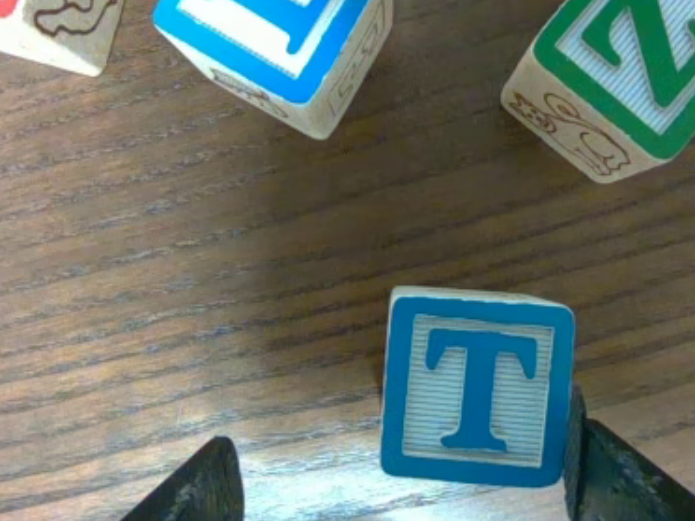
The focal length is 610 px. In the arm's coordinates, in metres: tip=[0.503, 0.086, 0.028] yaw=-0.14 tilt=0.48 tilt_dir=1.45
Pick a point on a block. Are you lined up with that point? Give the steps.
Block: pixel (652, 40)
Spot straight below the gripper: (390, 481)
Error right in the picture ≈ 0.041 m
Error up in the picture ≈ 0.071 m
Picture right, in the arm's axes = (cos(yaw), sin(yaw)) = (cos(-0.14), sin(-0.14)) = (0.990, -0.140)
Picture up, in the arm's axes = (-sin(yaw), cos(yaw)) = (0.140, 0.990)
Move = error right × picture right + error up × picture up = 0.041 × (0.990, -0.140) + 0.071 × (0.140, 0.990) = (0.051, 0.065) m
Goal = tip + move = (0.503, 0.086) + (0.051, 0.065) = (0.554, 0.151) m
Length of the move = √(0.051² + 0.065²) = 0.083 m
Lined up (within 0.02 m)? 0.083 ≥ 0.02, so no
